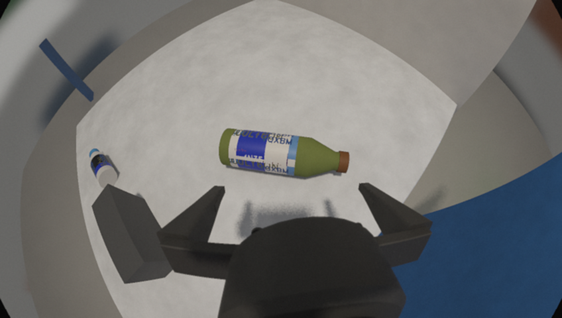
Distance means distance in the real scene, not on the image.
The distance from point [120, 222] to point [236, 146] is 7.4 in.
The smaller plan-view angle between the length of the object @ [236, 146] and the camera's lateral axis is 10 deg.
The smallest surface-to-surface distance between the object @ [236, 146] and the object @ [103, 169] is 9.7 in.
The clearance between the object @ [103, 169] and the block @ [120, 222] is 3.5 in.
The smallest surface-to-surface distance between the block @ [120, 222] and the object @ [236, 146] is 5.9 in.
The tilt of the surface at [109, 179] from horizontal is 90 deg.
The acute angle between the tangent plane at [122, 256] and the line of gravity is 90 deg.
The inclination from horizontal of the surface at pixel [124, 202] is 90 deg.
